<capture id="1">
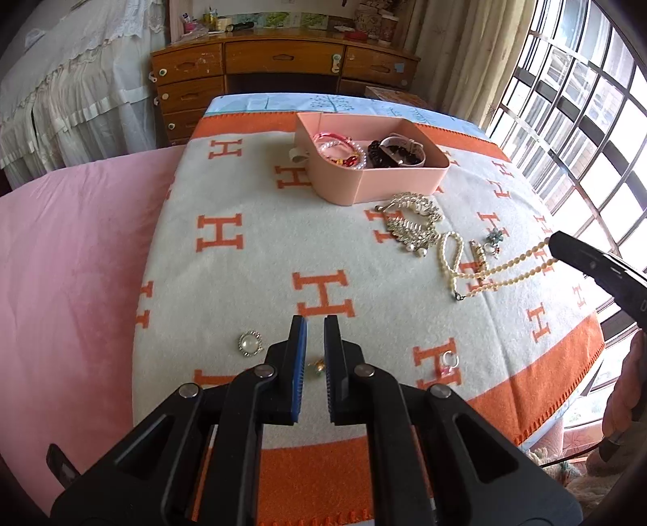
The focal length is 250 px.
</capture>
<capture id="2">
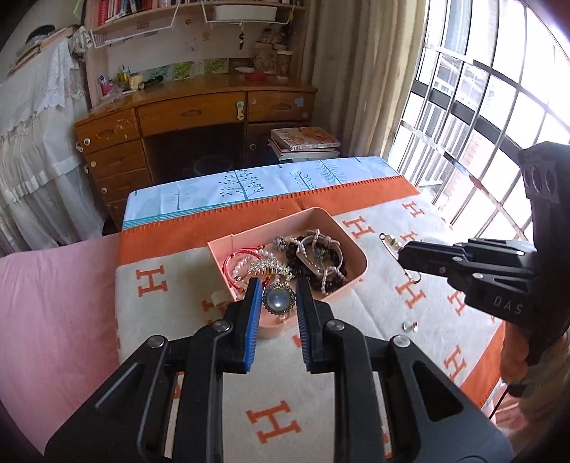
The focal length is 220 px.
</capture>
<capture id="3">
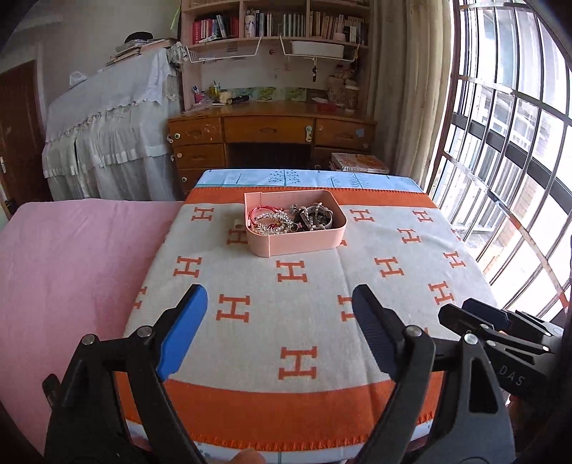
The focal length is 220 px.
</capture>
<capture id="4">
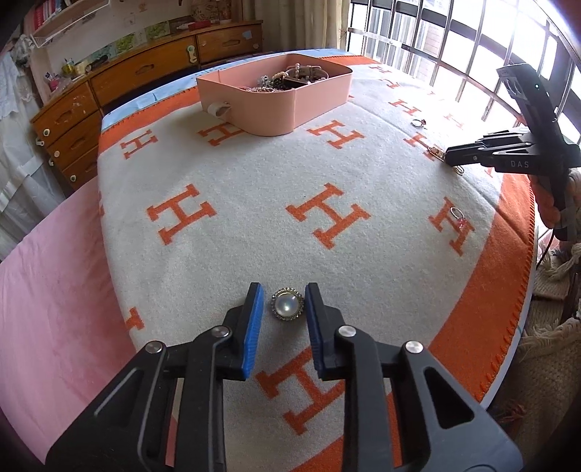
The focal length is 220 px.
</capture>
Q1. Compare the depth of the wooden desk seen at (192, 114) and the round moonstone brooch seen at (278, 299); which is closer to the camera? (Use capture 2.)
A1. The round moonstone brooch is nearer.

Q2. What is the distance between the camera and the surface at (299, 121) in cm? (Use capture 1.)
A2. I'd estimate 28 centimeters.

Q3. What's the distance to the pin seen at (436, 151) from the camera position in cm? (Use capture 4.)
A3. That's 21 centimeters.

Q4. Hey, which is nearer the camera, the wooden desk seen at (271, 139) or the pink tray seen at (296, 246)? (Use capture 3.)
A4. The pink tray is closer.

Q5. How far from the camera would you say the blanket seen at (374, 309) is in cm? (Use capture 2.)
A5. I'd say 26 centimeters.

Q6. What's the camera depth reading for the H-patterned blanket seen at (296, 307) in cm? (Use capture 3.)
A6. I'd say 29 centimeters.

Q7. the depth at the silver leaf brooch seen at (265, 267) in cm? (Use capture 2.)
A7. The depth is 28 centimeters.

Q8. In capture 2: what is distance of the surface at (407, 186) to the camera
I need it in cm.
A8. About 49 centimeters.

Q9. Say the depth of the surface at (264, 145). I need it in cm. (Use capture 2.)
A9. 105 centimeters from the camera.

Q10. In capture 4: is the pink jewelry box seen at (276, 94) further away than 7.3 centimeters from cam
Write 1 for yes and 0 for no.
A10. 1

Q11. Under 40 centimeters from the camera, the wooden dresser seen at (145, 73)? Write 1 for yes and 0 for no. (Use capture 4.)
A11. 0

